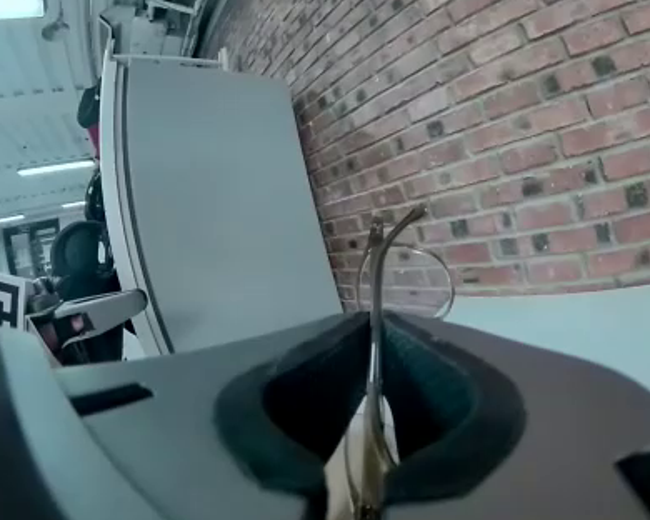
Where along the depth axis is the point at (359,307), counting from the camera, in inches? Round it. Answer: 35 in
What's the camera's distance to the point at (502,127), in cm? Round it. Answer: 35 cm
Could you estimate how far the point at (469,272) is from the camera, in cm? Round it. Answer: 53 cm
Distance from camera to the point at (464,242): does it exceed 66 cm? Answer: no
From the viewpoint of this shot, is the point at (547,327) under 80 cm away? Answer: yes
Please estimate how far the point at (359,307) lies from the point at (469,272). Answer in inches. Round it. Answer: 17 in
